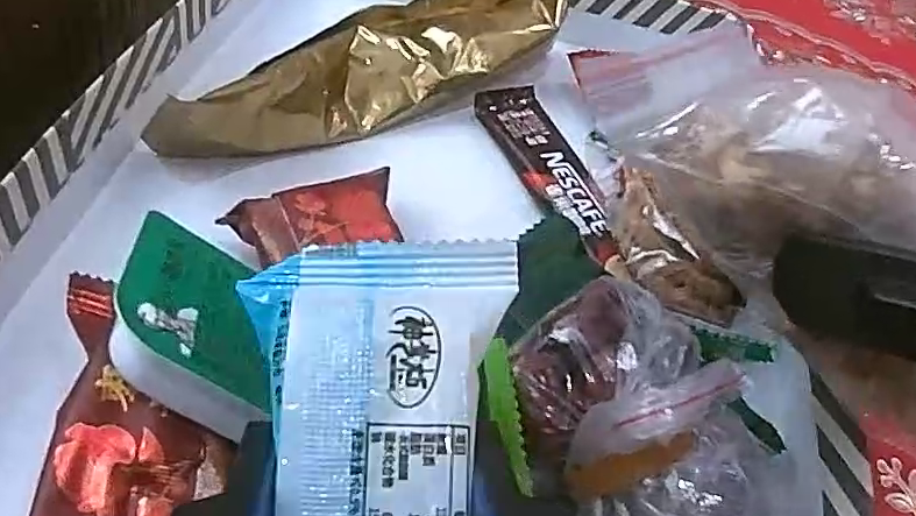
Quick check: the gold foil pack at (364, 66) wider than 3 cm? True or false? true
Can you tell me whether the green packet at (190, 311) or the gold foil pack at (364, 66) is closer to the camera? green packet
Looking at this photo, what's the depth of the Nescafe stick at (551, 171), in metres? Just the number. 0.228
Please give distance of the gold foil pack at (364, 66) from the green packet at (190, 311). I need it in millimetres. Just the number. 133
